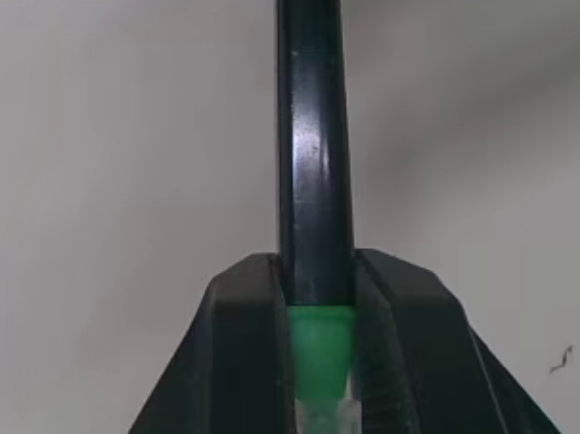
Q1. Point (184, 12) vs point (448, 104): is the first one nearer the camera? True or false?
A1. false

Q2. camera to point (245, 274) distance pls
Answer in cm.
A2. 8.8

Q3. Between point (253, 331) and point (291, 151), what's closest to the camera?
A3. point (253, 331)

